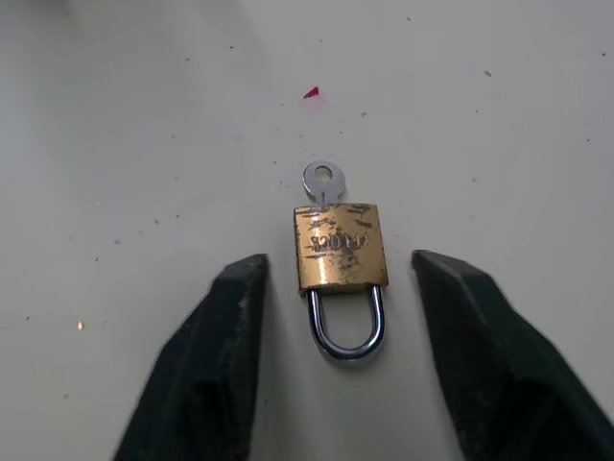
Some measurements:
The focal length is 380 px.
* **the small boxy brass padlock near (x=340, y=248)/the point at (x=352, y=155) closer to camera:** the small boxy brass padlock near (x=340, y=248)
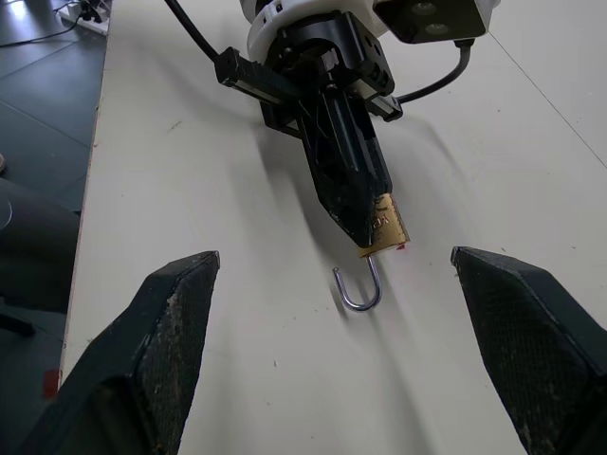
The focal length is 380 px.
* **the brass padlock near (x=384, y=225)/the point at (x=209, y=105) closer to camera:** the brass padlock near (x=384, y=225)
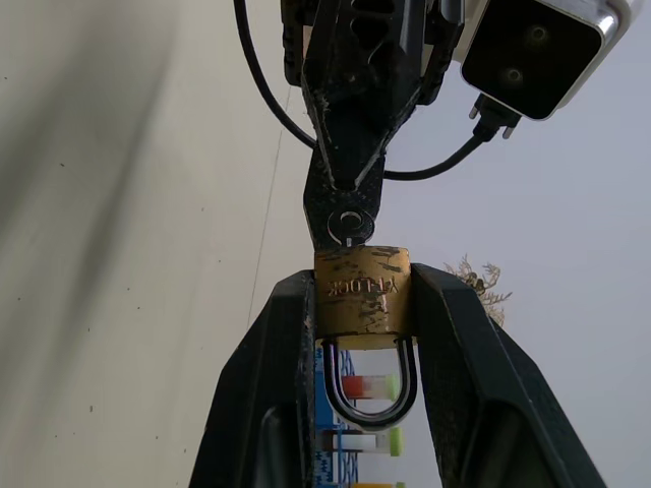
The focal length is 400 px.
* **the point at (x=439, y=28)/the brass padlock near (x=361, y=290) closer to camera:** the brass padlock near (x=361, y=290)
